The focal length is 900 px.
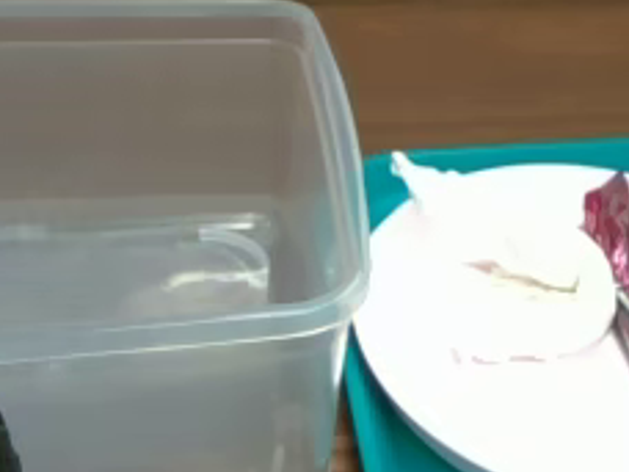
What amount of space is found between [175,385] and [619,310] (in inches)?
7.10

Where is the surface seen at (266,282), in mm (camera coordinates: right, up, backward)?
(-18, -18, -370)

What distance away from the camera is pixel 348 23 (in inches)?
22.96

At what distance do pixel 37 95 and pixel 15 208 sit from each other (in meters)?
0.057

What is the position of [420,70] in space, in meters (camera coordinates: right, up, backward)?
(0.065, 0.100, -0.534)

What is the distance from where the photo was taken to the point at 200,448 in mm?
237

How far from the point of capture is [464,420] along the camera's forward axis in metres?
0.307

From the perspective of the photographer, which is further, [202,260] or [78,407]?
[202,260]

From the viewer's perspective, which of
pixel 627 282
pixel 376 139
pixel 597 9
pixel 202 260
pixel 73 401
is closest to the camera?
pixel 73 401

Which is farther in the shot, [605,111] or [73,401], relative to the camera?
[605,111]

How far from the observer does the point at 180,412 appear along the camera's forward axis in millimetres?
227

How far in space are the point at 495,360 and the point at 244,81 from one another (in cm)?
14.4

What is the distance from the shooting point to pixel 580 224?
0.380 m

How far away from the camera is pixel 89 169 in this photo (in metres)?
0.382

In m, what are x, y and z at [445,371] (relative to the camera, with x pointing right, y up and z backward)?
(0.048, -0.048, -0.326)

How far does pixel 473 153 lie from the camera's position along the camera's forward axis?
422mm

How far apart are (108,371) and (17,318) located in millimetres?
159

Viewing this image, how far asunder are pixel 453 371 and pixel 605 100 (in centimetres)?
25.1

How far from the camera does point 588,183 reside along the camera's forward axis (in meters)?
0.397

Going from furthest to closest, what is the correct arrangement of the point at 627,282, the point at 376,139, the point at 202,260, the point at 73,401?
the point at 376,139
the point at 202,260
the point at 627,282
the point at 73,401

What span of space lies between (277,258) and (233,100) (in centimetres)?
6.6

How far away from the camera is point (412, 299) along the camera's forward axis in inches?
13.73
